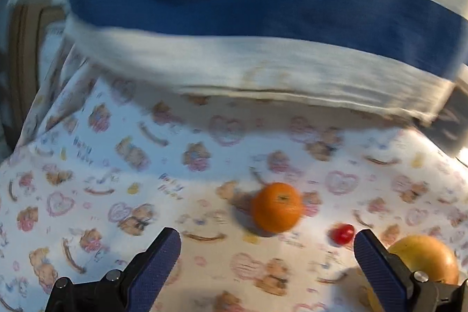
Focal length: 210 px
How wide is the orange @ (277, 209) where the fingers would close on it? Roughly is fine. 5 cm
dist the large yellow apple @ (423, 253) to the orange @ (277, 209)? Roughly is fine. 14 cm
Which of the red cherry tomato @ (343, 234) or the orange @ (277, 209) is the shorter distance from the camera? The orange
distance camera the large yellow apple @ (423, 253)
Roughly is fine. 13 cm
